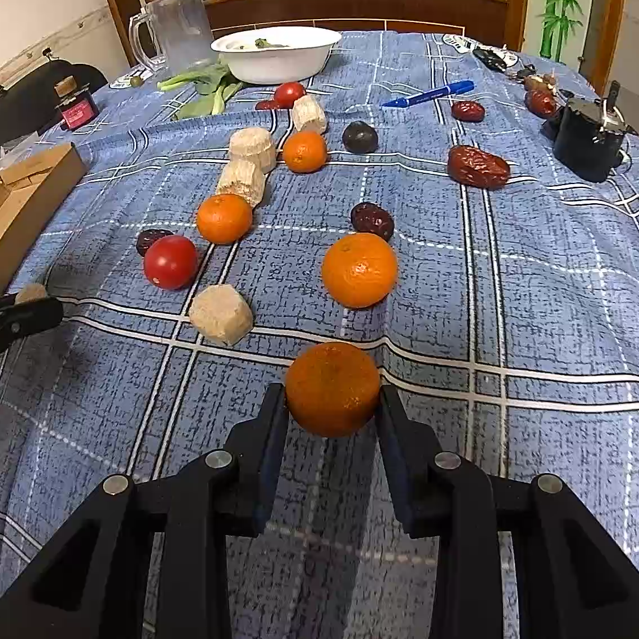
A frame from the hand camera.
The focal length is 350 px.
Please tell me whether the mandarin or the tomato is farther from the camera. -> tomato
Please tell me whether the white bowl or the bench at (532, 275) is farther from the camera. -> white bowl
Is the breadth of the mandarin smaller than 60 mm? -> yes
